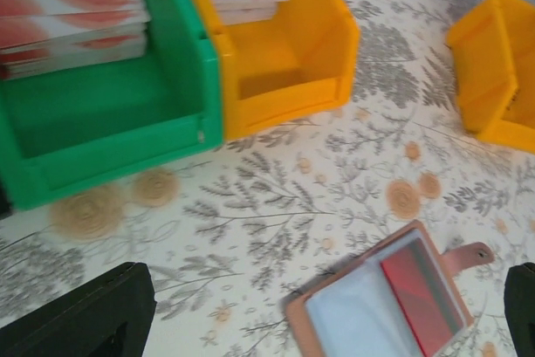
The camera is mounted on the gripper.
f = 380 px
How much should the end effector move right or left, up or down, and forward or back to get to the red card at (422, 291)?
Answer: 3.2 inches to the right; 7.0 inches down; 6.7 inches forward
